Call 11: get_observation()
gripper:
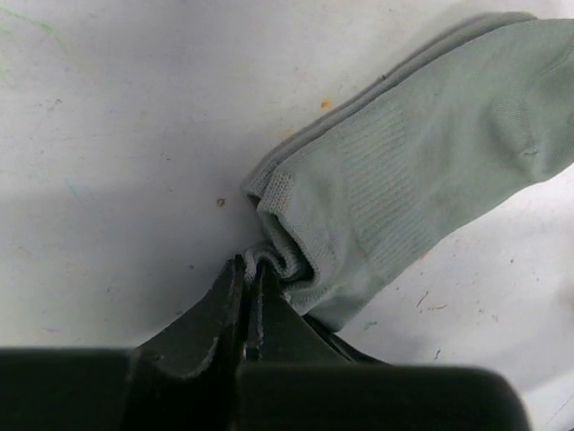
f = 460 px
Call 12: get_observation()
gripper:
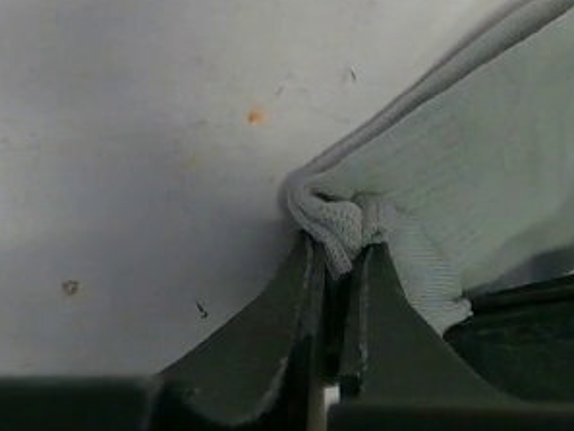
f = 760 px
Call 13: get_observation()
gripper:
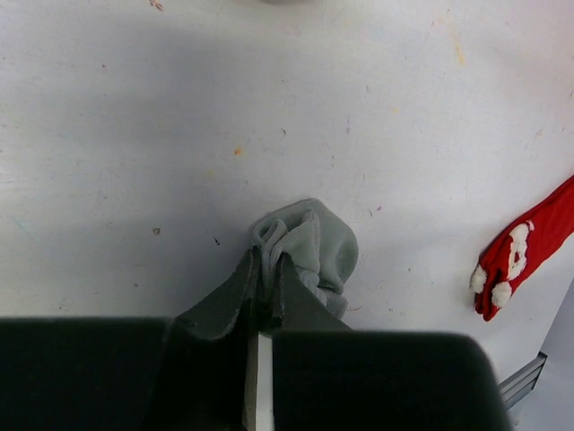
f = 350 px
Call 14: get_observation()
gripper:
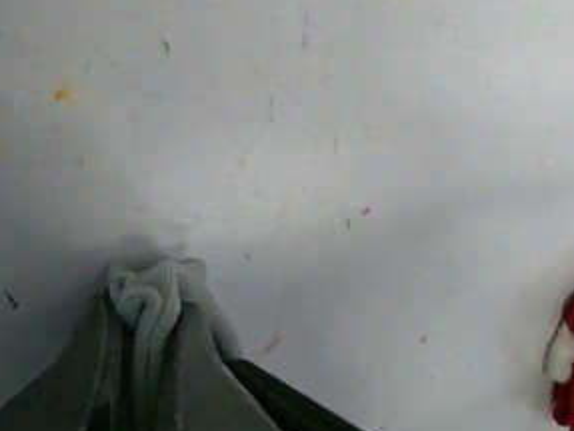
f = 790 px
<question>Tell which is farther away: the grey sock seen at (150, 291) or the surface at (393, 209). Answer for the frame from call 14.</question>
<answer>I think the surface at (393, 209).</answer>
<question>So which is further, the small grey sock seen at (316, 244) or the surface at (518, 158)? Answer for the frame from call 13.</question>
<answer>The surface at (518, 158) is farther.</answer>
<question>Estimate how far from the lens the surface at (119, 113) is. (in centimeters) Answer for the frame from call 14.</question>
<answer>Somewhere near 14.0 cm.</answer>
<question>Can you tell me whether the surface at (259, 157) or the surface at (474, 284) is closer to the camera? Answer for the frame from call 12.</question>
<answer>The surface at (259, 157), by the look of it.</answer>
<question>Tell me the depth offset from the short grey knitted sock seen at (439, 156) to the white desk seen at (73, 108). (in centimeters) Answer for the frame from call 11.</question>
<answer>Roughly -6.3 cm.</answer>
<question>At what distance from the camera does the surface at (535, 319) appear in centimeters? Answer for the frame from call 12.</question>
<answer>Estimated at 16.1 cm.</answer>
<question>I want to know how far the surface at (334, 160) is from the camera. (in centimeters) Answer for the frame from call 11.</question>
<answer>Estimated at 14.4 cm.</answer>
